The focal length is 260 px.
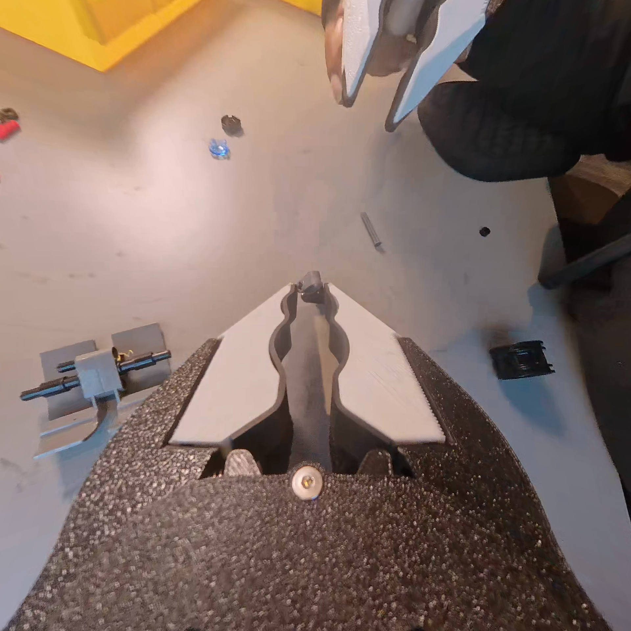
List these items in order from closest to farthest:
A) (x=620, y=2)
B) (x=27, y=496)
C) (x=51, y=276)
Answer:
(x=27, y=496) < (x=51, y=276) < (x=620, y=2)

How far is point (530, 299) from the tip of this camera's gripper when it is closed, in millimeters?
189

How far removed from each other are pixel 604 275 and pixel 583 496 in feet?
0.514

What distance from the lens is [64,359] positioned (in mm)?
137

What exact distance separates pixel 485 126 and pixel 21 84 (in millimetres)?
392

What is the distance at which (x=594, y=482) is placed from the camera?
0.562ft

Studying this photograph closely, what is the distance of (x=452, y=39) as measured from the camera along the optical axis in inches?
4.93

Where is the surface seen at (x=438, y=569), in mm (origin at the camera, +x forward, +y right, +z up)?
(42, 19, -40)

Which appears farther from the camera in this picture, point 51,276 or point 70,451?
point 51,276

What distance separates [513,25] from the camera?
214 millimetres

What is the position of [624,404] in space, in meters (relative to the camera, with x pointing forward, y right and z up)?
(0.170, 0.199, -0.057)

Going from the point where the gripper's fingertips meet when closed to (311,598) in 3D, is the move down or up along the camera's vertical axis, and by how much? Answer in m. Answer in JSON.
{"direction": "down", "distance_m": 0.056}

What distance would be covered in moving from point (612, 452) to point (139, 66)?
472 millimetres

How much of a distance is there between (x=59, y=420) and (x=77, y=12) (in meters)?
0.260

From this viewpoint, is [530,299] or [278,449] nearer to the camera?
[278,449]

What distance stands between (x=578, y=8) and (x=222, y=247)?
323 mm

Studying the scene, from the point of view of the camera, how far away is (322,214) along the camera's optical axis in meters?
0.210

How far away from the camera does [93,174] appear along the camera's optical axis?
184mm

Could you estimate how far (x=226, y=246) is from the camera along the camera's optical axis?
0.184m

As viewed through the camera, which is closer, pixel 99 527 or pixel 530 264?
pixel 99 527

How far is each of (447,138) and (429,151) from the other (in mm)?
18

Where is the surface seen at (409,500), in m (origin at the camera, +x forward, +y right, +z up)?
(0.050, 0.018, -0.035)

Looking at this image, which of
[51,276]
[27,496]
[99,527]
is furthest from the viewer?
[51,276]

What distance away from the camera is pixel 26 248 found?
158 mm

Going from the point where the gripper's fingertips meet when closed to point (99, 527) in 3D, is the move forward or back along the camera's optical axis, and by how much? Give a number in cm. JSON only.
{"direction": "back", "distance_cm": 10.4}

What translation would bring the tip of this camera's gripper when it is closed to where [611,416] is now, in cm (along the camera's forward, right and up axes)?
(2.6, 19.9, -8.3)

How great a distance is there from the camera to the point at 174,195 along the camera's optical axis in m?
0.190
